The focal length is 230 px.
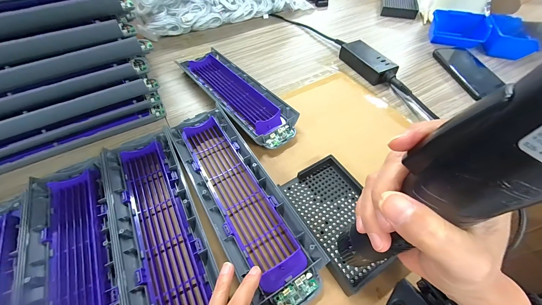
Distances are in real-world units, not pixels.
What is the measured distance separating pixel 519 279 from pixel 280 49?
955mm

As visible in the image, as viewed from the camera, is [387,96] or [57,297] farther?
[387,96]

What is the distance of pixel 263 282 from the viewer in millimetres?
227

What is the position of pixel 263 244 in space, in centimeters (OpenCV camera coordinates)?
(-0.8, 10.3, 25.7)

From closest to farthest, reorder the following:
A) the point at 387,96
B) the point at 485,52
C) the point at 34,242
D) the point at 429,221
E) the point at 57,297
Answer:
the point at 429,221 < the point at 57,297 < the point at 34,242 < the point at 387,96 < the point at 485,52

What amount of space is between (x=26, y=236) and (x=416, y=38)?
80.0 cm

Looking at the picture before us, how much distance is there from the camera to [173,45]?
1.817 ft

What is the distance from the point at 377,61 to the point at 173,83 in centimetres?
41.6

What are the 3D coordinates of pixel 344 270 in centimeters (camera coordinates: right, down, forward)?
(7.5, 12.1, 23.3)

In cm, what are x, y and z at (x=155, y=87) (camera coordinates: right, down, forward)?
(-17.2, -9.7, 34.2)

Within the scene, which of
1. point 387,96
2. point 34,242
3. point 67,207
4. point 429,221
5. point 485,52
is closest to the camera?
point 429,221

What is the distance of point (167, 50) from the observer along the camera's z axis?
1.776ft

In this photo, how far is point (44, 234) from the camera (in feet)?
0.83

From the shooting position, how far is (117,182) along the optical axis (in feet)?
0.96

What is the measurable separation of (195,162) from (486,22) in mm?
705

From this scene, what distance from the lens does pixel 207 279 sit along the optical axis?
0.755 ft

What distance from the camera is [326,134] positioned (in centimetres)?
37.3

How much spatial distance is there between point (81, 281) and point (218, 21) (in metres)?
0.59

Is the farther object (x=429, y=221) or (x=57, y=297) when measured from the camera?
(x=57, y=297)

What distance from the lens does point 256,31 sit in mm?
608

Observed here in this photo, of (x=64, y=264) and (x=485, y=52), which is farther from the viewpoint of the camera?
(x=485, y=52)

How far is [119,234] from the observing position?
0.24 metres

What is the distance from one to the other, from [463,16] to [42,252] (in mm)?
866
